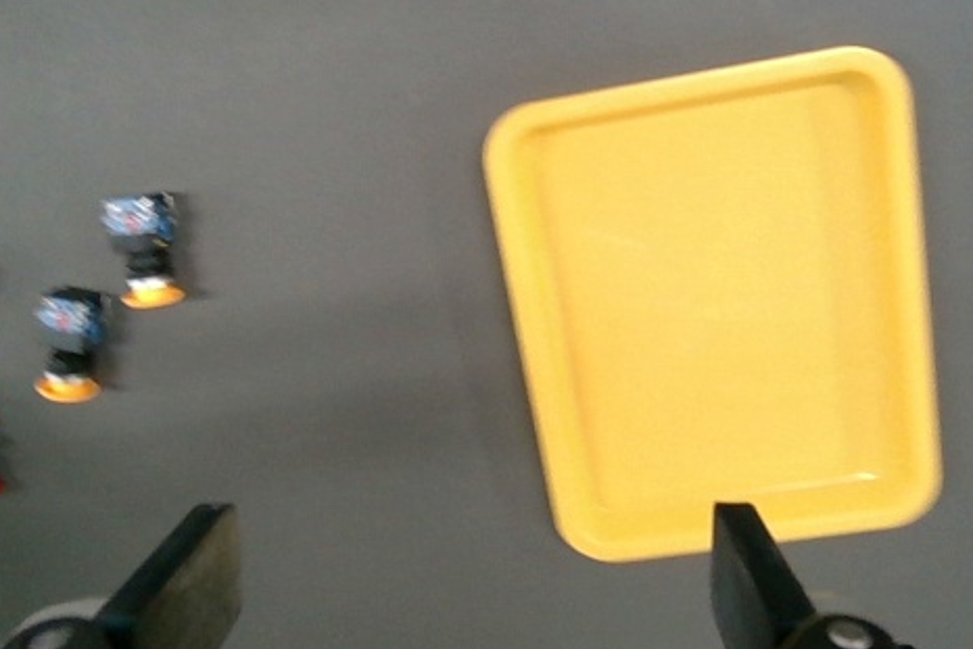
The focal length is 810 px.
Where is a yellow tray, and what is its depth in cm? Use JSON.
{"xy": [713, 243], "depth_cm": 55.0}
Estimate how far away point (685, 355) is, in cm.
57.1
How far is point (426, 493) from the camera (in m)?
0.619
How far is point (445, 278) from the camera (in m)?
0.576
